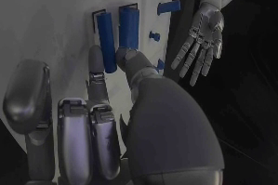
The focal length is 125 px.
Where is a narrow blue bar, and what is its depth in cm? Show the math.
Pixel: (127, 26)
Edges: (119, 26), (139, 26)
Apparent size = 139 − 119 = 20 px
Actual size ≈ 2.6 cm
Depth = focal length × actual size / apparent size = 125 × 2.6 / 20 = 16.2 cm
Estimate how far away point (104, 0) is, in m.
0.14
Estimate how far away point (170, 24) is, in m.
0.34
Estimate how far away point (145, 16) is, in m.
0.21
